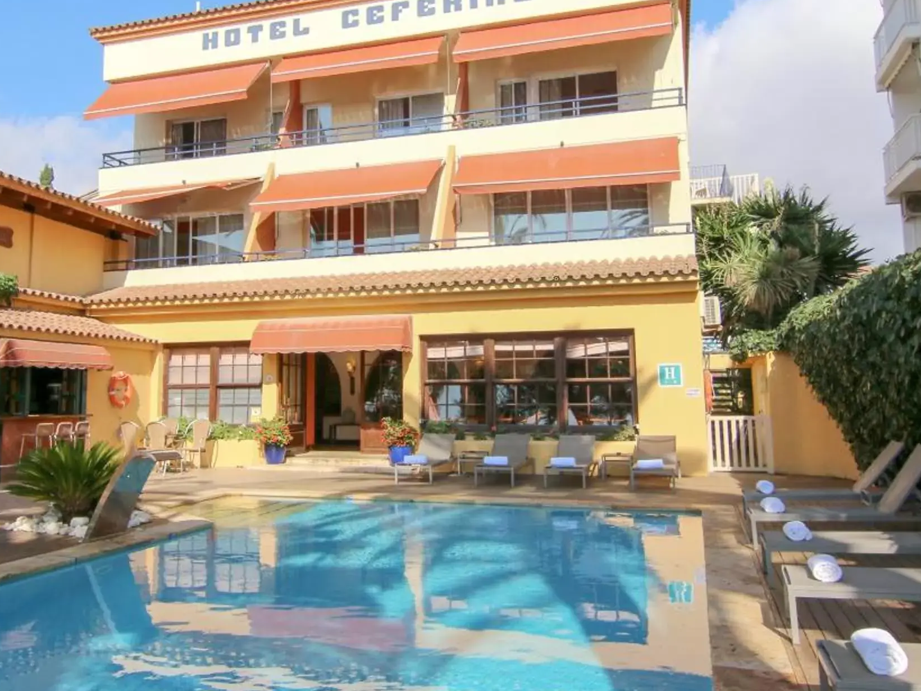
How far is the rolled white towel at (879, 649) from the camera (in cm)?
439.8
